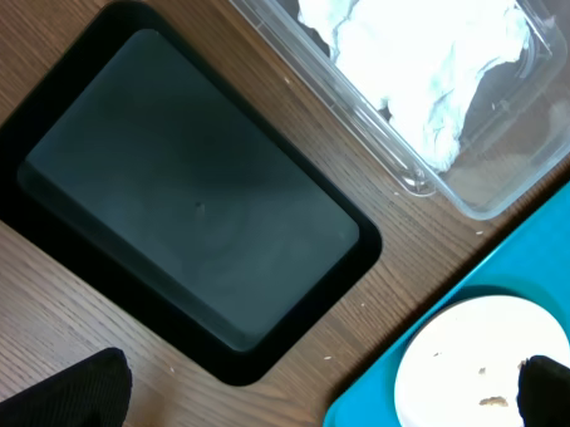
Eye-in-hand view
Moving sideways, through which edge could the black tray at (x=133, y=168) leave the frame only after the longer trip: right or left? Right.
If the image were rotated by two quarter turns, would the black tray at (x=133, y=168) sit on the right or left? Right.
